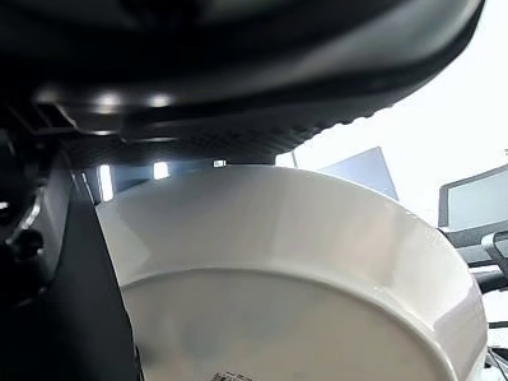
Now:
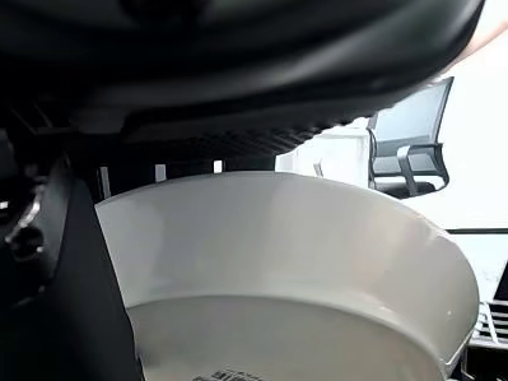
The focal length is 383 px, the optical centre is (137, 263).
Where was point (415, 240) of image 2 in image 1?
moved
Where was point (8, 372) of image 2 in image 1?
on the gripper
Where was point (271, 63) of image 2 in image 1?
on the gripper
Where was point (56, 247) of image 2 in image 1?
on the gripper
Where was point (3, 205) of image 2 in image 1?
on the gripper
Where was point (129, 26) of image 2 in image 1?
on the gripper
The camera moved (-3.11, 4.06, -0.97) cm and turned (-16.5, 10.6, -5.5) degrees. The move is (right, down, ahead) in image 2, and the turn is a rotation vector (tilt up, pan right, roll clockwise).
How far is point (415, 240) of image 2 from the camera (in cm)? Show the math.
In image 1: it moved, so can't triangulate
Depth ≈ 9.6 cm
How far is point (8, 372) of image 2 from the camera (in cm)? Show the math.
In image 1: it moves with the camera, so can't triangulate
Depth ≈ 6.2 cm
